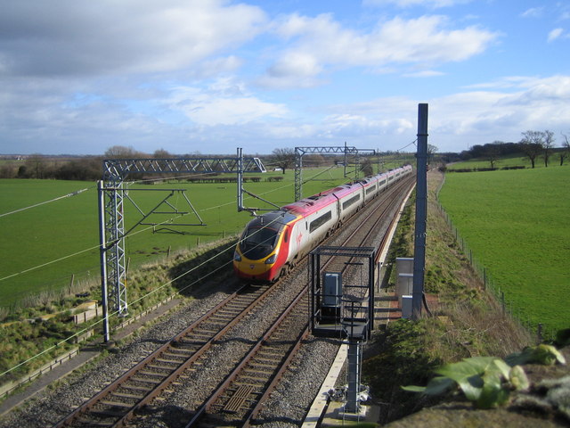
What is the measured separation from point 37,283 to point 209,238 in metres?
13.7

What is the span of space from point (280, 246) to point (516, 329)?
29.8 feet

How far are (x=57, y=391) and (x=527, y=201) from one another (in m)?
57.9

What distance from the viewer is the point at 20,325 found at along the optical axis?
571 inches

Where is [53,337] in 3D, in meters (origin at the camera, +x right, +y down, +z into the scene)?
(-6.95, 3.71, 13.91)

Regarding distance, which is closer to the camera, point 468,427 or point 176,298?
point 468,427

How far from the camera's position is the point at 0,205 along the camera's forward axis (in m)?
57.1

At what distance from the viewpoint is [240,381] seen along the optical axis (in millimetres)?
11547

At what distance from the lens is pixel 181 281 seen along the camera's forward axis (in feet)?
65.8

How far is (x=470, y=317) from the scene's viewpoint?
13523 mm

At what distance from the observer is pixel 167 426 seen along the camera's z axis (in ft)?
31.2

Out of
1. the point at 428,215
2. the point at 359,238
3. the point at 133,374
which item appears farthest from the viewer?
the point at 428,215

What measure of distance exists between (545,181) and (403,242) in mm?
59947

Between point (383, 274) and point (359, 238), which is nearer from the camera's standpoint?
point (383, 274)

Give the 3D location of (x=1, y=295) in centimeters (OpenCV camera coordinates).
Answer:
(-1357, 390, 2214)

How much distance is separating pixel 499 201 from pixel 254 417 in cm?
5496

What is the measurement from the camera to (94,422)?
968 cm

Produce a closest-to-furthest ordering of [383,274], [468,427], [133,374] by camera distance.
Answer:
[468,427], [133,374], [383,274]

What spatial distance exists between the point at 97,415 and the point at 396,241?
21952mm

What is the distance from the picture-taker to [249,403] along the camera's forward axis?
10.4 meters

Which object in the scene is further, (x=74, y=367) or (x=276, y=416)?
(x=74, y=367)

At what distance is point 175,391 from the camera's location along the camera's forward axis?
1094 centimetres

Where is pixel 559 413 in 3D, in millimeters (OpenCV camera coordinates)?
(1914, 1387, 3225)
